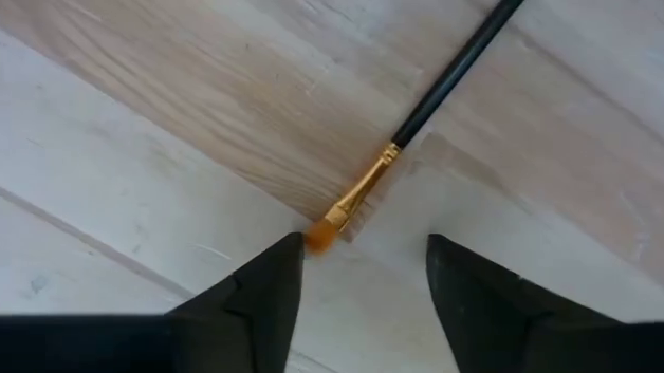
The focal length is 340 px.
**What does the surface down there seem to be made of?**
Wood, by the look of its grain

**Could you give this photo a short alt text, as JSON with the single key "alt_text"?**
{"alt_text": "A black-handled paintbrush with a gold ferrule and orange bristles lying on pale boards, with dark gripper fingers below"}

**distance from the thin paintbrush located at (419, 108) to the point at (354, 43)?**
About 2.4 centimeters.

**Less than 4 centimeters between the lens and the point at (52, 68)?**
No

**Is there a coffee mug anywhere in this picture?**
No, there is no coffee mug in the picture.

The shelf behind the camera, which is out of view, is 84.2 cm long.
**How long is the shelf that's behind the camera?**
The shelf behind the camera is 84.2 cm long.

